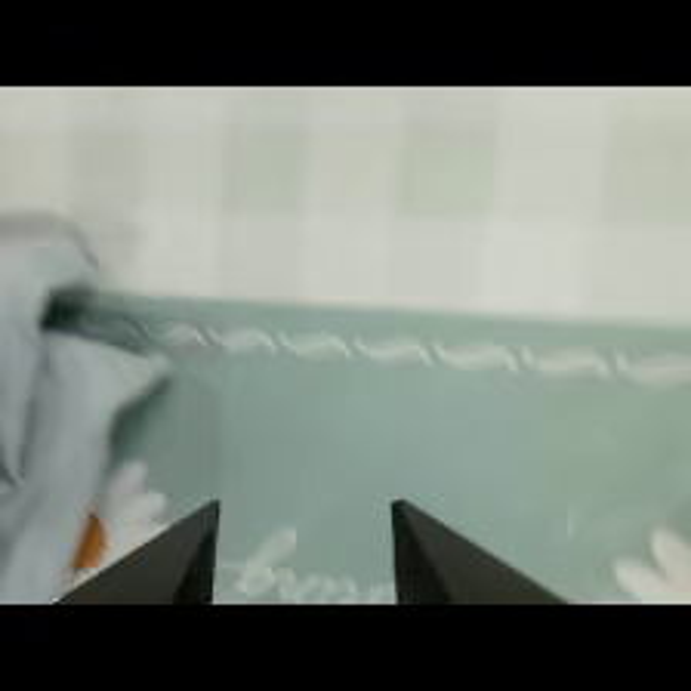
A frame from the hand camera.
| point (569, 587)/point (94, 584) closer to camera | Point (94, 584) |
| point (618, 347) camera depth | 11 inches |
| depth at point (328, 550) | 13 inches |
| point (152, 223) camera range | 13 inches |
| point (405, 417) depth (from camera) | 13 inches |
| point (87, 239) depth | 14 inches |
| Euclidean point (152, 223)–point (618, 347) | 8 inches |
